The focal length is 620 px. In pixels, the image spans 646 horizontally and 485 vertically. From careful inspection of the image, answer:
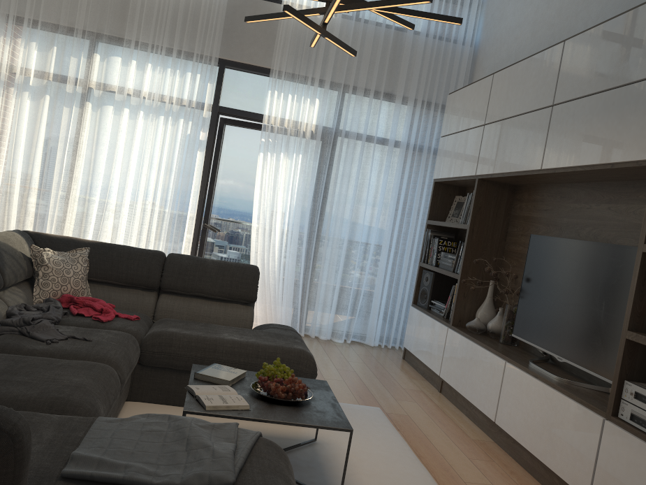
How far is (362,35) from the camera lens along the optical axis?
5937 millimetres

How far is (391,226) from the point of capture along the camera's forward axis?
5.99 m

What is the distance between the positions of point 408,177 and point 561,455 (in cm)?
351

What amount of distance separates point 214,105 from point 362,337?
2672 mm

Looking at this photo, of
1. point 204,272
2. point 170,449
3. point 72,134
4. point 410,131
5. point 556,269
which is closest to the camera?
point 170,449

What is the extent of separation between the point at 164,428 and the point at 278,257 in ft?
12.3

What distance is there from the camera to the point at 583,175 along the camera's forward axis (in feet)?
11.5

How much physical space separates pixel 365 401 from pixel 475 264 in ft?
4.52

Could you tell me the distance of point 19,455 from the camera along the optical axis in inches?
53.8

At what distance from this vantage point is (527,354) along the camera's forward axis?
4035 mm

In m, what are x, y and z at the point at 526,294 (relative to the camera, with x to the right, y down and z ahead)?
(1.34, 0.34, 4.07)

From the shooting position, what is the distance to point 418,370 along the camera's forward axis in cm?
534

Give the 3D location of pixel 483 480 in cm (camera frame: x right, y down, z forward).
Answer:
(82, 122, 318)

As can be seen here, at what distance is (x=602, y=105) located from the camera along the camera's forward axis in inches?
126

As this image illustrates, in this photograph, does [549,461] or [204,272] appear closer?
[549,461]

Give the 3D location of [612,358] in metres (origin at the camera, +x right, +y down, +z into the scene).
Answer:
(1.46, 0.59, 3.12)

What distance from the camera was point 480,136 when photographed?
474cm

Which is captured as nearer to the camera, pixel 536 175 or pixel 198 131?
pixel 536 175

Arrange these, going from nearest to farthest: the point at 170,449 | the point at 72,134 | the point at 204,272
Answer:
1. the point at 170,449
2. the point at 204,272
3. the point at 72,134

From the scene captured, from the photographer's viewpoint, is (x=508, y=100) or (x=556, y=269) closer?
(x=556, y=269)

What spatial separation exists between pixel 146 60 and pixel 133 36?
0.23 meters

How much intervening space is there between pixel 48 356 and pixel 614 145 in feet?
9.31

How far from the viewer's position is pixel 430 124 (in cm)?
598
